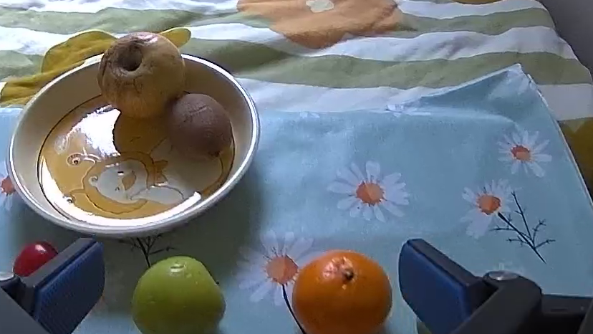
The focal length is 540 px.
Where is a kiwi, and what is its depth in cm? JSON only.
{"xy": [199, 127], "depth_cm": 39.7}
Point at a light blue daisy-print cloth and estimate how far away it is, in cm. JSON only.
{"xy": [470, 169], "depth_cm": 41.3}
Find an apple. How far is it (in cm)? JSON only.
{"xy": [179, 302], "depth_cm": 28.6}
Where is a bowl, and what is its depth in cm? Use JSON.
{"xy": [99, 173], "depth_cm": 40.6}
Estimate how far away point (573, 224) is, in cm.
35.6
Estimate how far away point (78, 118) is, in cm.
44.9
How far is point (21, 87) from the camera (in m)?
0.780
